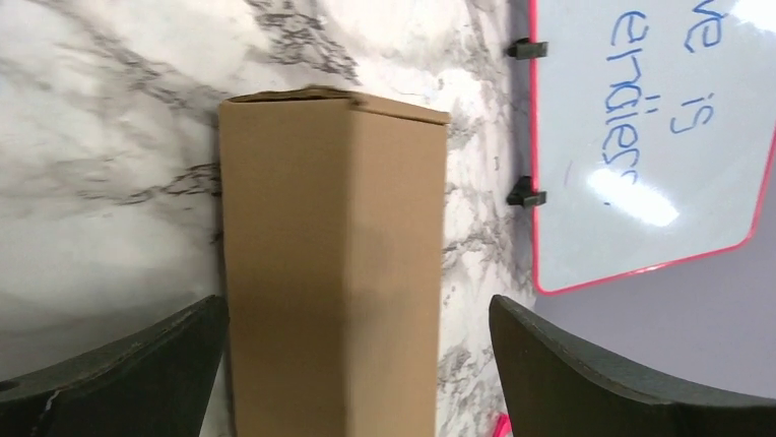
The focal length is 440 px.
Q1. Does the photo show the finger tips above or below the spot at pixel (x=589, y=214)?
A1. Below

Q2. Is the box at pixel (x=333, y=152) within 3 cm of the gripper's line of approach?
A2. No

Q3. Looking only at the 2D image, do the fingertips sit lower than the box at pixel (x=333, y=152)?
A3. Yes

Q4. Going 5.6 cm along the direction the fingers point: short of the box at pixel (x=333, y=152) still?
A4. No

